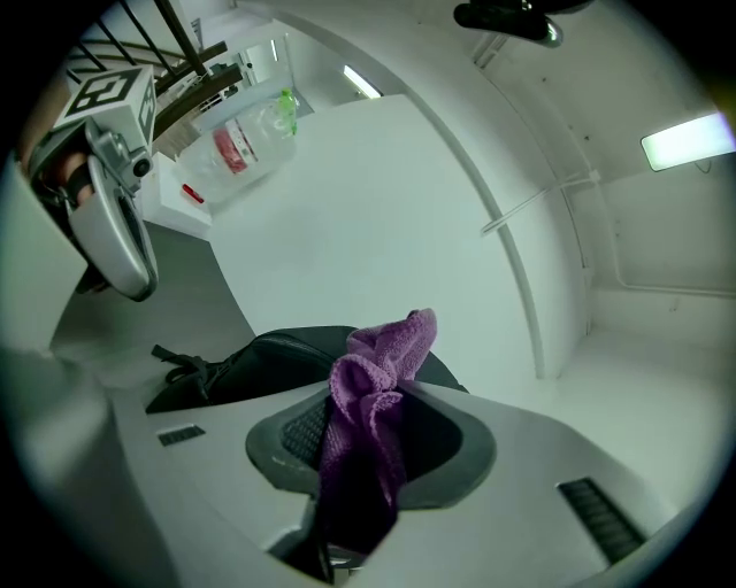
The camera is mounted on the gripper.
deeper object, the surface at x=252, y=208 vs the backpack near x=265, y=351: the surface at x=252, y=208
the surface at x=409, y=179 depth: 749 millimeters
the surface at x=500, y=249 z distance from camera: 856 millimeters
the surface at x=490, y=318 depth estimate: 864 millimeters
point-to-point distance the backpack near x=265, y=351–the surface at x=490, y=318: 1053 millimeters
